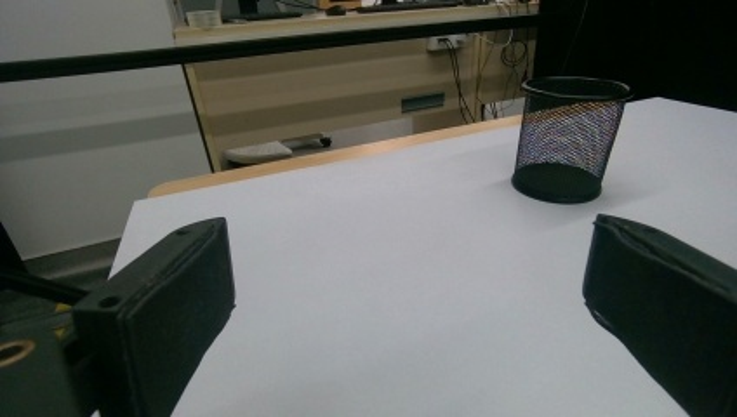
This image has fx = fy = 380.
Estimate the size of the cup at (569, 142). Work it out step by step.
True size ≈ 12.4 cm
Edges: (563, 202), (577, 77)
Apparent size = √((577 - 563)² + (202 - 77)²) = 126 px
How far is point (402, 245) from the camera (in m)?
0.30
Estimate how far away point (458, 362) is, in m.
0.20
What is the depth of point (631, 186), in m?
0.37
